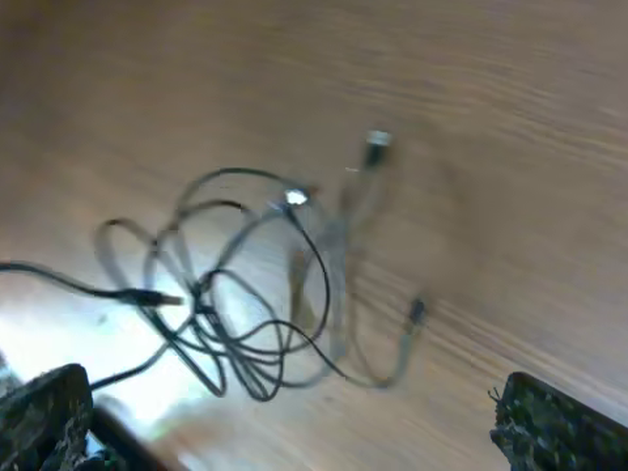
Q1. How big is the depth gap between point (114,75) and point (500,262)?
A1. Point (114,75) is farther by 22.1 cm.

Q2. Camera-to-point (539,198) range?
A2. It's roughly 30.5 cm from the lens.

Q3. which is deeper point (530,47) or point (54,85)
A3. Point (54,85), it's more distant.

